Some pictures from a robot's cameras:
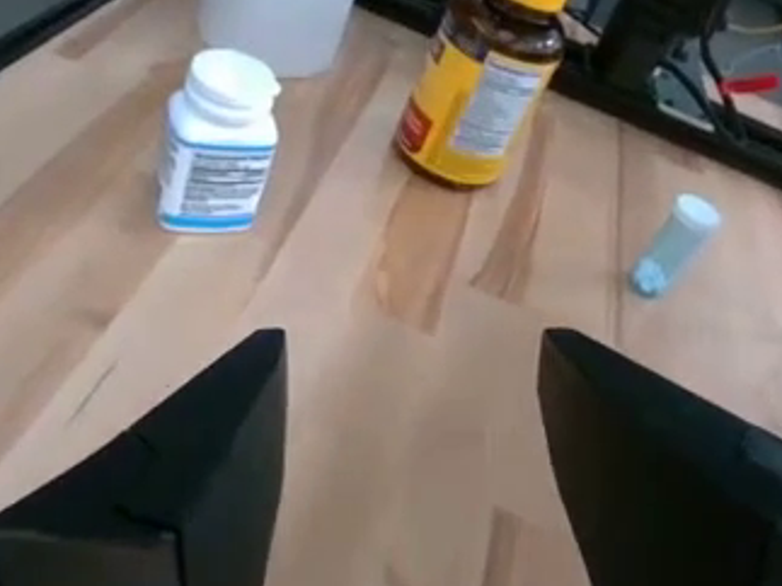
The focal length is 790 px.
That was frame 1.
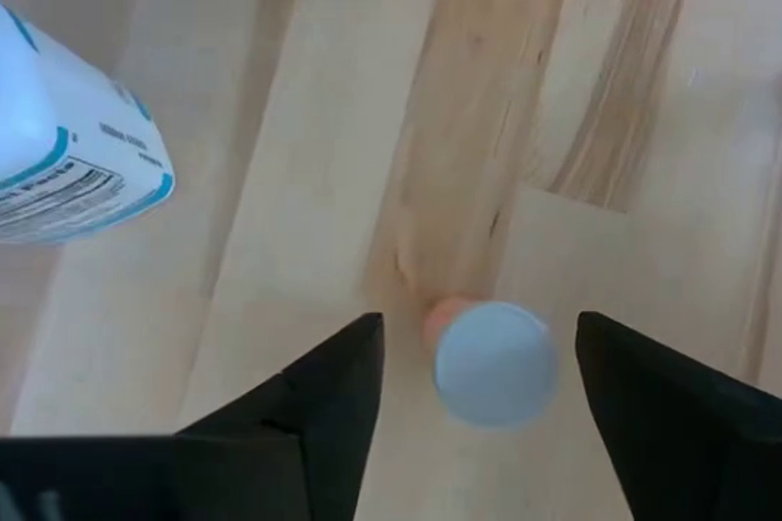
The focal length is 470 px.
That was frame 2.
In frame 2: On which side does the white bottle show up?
Left.

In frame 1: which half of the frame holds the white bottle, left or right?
Left.

